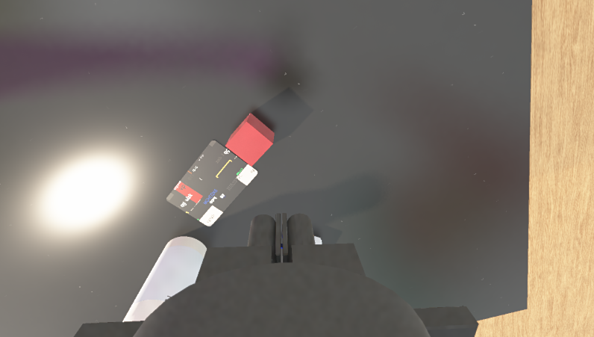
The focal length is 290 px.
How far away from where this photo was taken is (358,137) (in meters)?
0.28

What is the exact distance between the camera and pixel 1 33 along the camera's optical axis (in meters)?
0.23

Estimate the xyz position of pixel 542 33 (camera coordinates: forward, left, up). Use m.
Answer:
(0.870, -0.744, 0.408)

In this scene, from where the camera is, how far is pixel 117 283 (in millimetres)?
348

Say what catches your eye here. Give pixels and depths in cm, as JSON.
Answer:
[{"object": "card", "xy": [211, 184], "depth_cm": 29.5}, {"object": "cube", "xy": [251, 140], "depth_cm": 24.7}, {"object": "bottle", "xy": [169, 276], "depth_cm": 27.1}]

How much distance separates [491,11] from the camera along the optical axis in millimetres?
236

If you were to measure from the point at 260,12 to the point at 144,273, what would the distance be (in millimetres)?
308

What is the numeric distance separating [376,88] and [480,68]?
0.09 meters

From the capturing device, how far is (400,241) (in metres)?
0.33

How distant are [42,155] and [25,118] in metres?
0.04

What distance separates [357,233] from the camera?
328 millimetres

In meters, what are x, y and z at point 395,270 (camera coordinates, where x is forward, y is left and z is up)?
(0.353, -0.119, -0.123)

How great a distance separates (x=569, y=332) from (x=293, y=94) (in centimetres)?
203.1

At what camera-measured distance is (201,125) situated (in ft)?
0.89

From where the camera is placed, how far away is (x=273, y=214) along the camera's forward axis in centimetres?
31.4

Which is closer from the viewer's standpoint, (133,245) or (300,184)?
(300,184)
